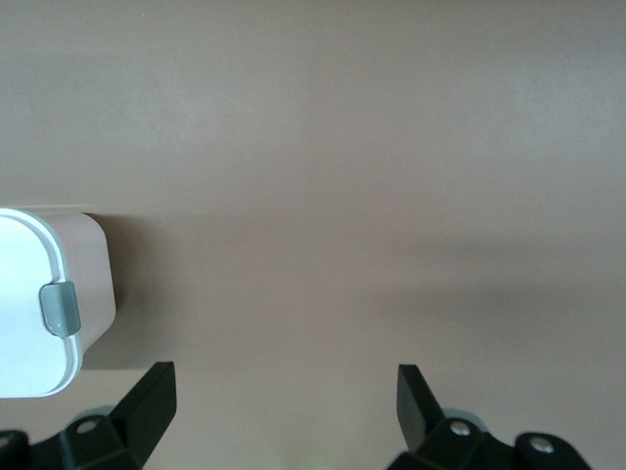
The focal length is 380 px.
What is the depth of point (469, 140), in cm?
53.4
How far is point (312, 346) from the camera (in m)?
0.607
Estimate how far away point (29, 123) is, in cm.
54.7
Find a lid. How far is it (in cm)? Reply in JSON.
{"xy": [40, 320], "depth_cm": 44.3}
